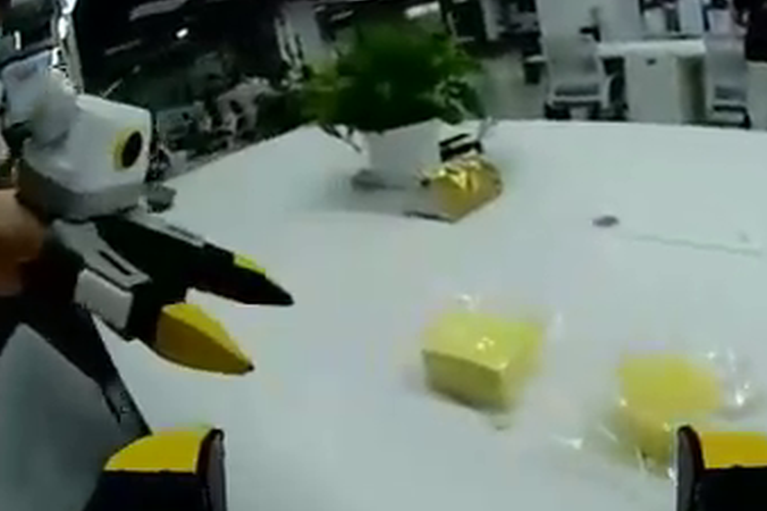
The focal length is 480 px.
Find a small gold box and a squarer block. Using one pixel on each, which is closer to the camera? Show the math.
Small gold box: pixel (457, 187), depth ~ 77.0 cm
Squarer block: pixel (482, 355), depth ~ 38.6 cm
Comparison: 38.6 < 77.0
Answer: squarer block
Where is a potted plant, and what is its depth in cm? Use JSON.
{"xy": [398, 96], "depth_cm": 85.7}
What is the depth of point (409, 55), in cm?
85.3
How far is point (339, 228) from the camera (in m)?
0.840
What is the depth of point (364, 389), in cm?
42.9
